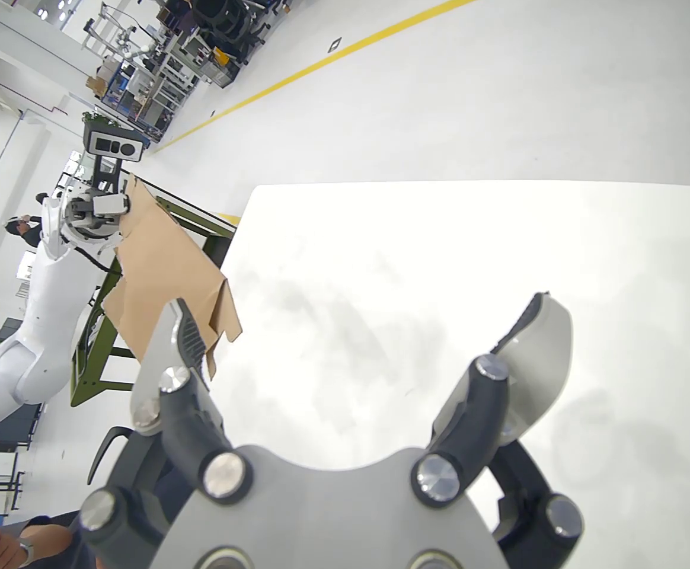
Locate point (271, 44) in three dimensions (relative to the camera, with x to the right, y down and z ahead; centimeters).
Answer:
(-93.0, -301.3, 330.9)

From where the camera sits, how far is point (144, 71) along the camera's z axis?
3.97m

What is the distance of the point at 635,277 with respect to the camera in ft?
0.81

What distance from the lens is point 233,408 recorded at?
57.8 cm

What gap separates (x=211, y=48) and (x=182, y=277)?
179.88 inches

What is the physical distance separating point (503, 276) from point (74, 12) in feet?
23.98

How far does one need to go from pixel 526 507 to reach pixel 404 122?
5.412 ft

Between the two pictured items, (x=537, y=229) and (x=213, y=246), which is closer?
(x=537, y=229)

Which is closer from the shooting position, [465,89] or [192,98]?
[465,89]

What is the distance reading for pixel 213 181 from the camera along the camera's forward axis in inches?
113.40

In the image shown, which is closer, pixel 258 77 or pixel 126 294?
pixel 126 294

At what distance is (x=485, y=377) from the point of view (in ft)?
0.24

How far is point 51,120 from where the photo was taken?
14.381 ft

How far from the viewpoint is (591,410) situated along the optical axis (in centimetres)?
24.4

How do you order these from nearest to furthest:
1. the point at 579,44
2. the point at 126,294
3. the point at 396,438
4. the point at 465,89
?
the point at 126,294, the point at 396,438, the point at 579,44, the point at 465,89

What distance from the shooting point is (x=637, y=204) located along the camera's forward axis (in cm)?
26.0

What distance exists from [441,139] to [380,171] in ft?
1.09

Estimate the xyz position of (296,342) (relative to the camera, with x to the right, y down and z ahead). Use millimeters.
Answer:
(-95, 108, 522)

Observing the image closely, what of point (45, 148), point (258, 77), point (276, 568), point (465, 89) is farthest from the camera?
point (45, 148)

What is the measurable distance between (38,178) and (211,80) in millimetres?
3698

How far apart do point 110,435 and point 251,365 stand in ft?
2.21

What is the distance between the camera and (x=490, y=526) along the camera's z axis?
26.3cm

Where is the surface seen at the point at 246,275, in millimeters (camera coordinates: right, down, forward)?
(-252, -22, 704)
